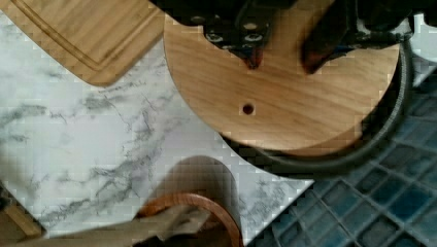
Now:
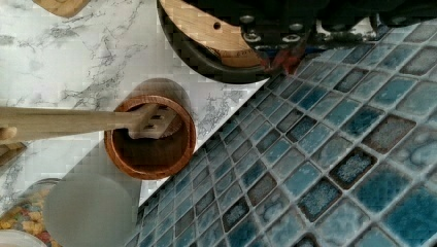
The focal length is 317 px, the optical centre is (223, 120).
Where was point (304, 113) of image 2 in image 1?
[401, 228]
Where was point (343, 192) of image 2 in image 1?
out of view
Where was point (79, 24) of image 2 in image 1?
[117, 94]
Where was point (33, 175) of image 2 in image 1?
out of view
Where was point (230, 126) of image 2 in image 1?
[286, 218]
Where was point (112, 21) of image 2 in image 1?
[153, 91]
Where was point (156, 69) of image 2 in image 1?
[198, 146]
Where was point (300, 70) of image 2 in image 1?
[381, 154]
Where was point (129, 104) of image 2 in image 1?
[157, 205]
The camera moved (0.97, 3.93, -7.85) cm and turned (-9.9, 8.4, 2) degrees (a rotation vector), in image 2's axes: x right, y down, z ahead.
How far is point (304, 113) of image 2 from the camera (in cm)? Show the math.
In image 1: (401, 228)
Lens distortion: small
Without the rotation = (401, 228) rotated by (9.9, -8.4, -2) degrees = (341, 160)
Disparity in y = 160 - 113 = 47 px
Pixels from centre = 160 - 120 = 40 px
Depth = (focal length · move down - pixels from centre · move ahead) / disparity = (317 · 3.93 - 40 · (-7.85)) / 47 = (1245.81 - (-314)) / 47 = 1559.81 / 47 = 33.2 cm
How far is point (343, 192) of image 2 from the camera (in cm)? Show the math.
In image 1: out of view, so can't triangulate
Depth ≈ 21.7 cm
